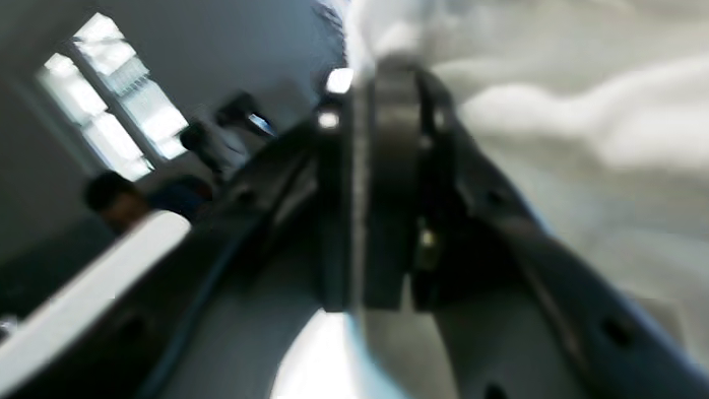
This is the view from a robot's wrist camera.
Find the distance between the spot at x=174, y=348 and the camera. Measure in centimetres. Answer in a sentence.
The z-distance from the camera to the spot at x=174, y=348 is 6.1 cm.
What's the range from the camera to the spot at x=185, y=285? Measure in centimetres. Answer in a sentence.
From the look of it, the spot at x=185, y=285 is 6.9 cm from the camera.
what's the real distance the spot at x=174, y=348 to the spot at x=527, y=279
Measure in centimetres. Answer in a sentence.
The distance of the spot at x=174, y=348 from the spot at x=527, y=279 is about 4.2 cm.
